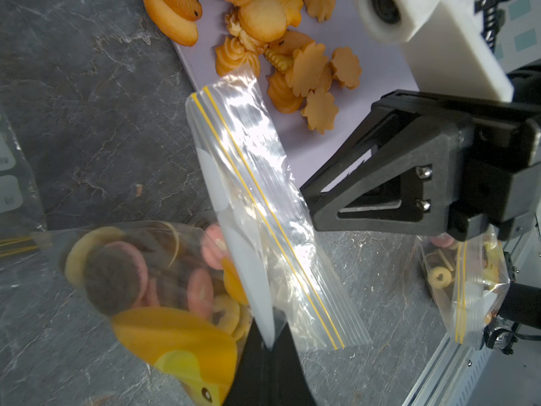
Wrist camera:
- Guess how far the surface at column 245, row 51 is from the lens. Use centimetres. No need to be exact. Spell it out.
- nineteen centimetres
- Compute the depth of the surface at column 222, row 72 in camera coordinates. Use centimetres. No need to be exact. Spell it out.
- nineteen centimetres
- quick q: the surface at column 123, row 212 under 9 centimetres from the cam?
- no
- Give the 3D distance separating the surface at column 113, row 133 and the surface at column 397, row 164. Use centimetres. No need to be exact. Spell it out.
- eighteen centimetres
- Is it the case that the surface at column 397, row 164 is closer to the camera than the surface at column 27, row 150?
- yes
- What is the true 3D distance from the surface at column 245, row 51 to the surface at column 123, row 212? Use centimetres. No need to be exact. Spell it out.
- fifteen centimetres
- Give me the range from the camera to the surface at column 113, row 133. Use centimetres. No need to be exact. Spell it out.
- sixteen centimetres
